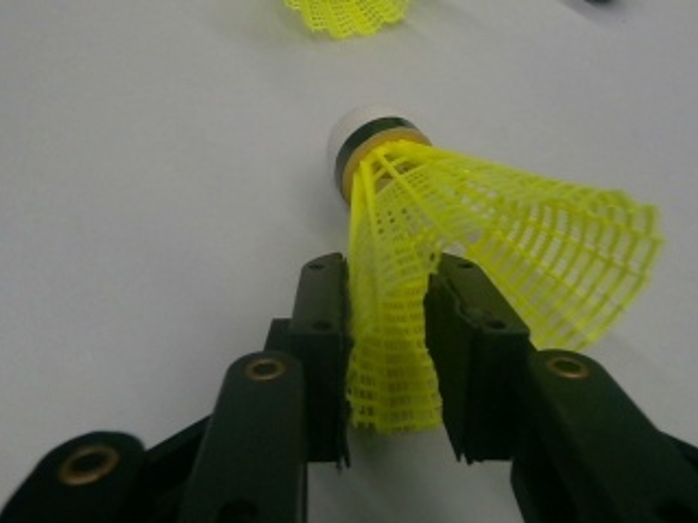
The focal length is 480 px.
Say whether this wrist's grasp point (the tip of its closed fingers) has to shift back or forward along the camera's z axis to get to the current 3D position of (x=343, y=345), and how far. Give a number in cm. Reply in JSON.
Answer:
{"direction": "back", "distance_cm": 4.2}

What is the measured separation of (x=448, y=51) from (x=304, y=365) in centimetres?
15.3

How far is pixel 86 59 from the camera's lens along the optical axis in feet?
0.516

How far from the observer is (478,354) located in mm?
69

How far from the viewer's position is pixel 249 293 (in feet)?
0.400

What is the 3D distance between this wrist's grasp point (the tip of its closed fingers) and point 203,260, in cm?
4.9

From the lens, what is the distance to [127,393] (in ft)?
0.350

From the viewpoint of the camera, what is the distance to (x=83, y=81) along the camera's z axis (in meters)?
0.152

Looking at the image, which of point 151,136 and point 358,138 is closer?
point 358,138

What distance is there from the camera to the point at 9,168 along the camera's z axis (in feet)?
0.436

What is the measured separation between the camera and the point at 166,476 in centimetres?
5.7

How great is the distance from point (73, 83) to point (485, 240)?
0.452 feet

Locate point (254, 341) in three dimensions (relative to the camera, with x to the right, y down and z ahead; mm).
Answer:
(-23, 19, 116)

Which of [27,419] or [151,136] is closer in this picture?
[27,419]

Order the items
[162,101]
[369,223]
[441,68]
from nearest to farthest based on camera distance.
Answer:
[369,223]
[162,101]
[441,68]

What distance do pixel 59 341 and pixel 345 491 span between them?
0.245 feet

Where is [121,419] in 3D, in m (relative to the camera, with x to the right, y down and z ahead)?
(-0.050, 0.035, 0.104)

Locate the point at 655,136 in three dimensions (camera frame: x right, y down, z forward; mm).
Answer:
(109, -45, 169)

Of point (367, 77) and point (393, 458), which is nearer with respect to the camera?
point (393, 458)

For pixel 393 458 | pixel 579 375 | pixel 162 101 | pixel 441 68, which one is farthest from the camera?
pixel 441 68

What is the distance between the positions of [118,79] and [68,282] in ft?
0.245

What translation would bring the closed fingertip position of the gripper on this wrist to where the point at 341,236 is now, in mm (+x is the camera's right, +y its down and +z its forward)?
(-10, -14, 21)

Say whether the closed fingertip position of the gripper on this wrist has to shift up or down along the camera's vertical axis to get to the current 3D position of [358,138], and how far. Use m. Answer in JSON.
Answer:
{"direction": "up", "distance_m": 0.036}

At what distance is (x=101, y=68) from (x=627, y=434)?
0.175m

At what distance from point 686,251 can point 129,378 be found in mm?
160

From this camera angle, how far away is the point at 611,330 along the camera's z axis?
12.8cm

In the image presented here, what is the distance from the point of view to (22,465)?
0.319 ft
